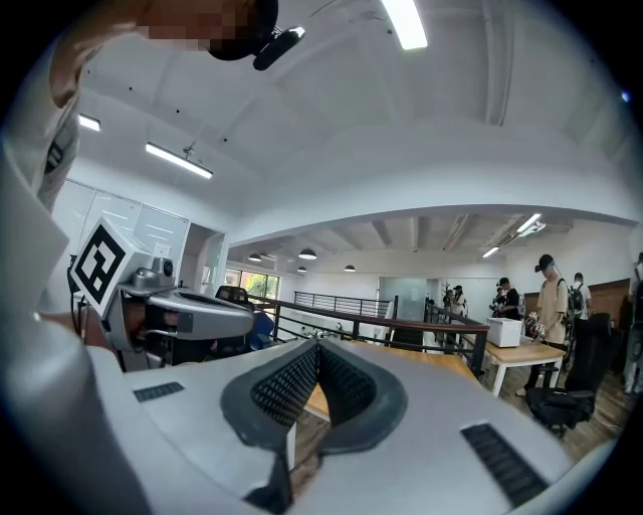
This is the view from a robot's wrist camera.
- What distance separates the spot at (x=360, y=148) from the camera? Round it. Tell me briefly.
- Close to 1.9 metres.
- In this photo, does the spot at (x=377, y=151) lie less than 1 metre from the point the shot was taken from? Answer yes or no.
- No.
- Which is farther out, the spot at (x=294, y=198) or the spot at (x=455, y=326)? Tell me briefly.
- The spot at (x=294, y=198) is more distant.
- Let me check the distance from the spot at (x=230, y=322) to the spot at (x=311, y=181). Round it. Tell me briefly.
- About 2.6 metres, straight-line.
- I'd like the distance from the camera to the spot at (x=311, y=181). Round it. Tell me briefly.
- 2.3 metres or so.
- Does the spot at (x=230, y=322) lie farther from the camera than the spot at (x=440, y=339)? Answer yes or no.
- No.
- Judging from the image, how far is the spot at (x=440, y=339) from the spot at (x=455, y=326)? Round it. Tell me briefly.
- Around 2.6 metres.
